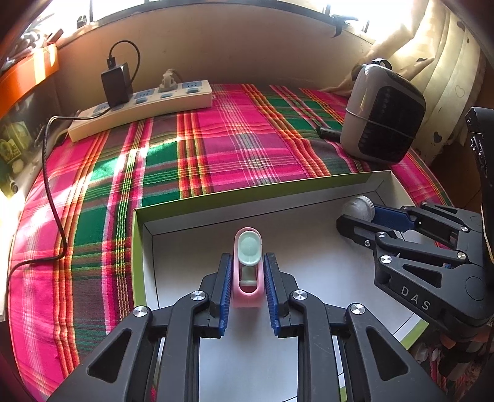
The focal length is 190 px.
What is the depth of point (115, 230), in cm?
13.3
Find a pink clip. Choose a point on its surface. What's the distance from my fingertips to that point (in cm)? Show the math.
Where the fingertips would meet: at (247, 260), depth: about 13.1 cm
Pink clip: at (247, 292), depth: about 10.3 cm
Forward = object depth - fingertip depth = 10.3 - 13.1 = -2.8 cm
Right of the fingertips: about 0.0 cm
Down from the fingertips: about 1.2 cm
Straight-line distance = sqrt(forward^2 + right^2 + down^2) = sqrt((-2.8)^2 + 0.0^2 + 1.2^2) = 3.0 cm
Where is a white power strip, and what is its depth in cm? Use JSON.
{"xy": [193, 95], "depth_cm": 23.5}
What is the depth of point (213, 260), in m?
0.129
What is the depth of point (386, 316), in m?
0.110
